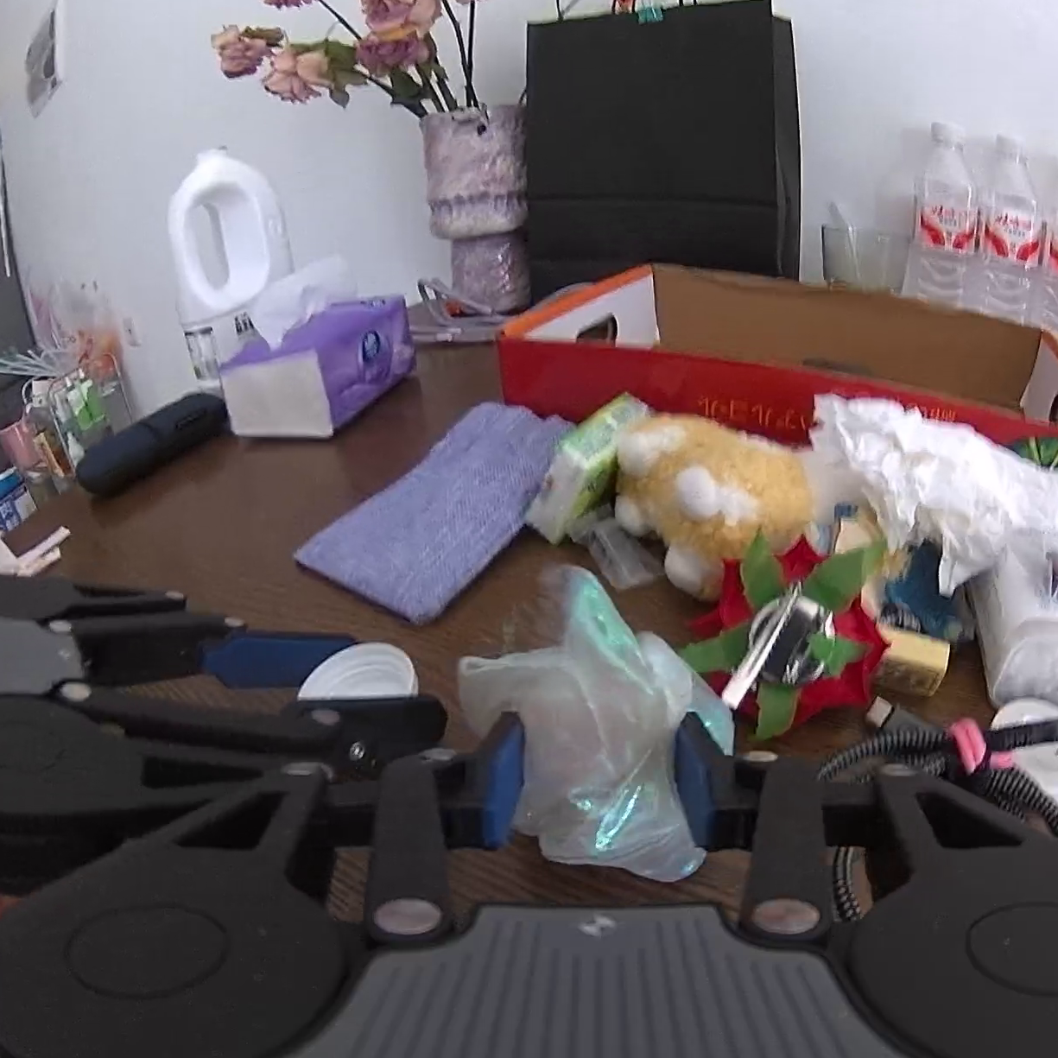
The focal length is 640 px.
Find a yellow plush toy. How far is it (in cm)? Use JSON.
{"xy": [700, 485], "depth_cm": 22.2}
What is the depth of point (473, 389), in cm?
45.8
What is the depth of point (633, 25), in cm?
41.3
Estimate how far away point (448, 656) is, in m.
0.235
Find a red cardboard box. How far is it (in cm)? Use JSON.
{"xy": [681, 326], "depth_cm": 50.5}
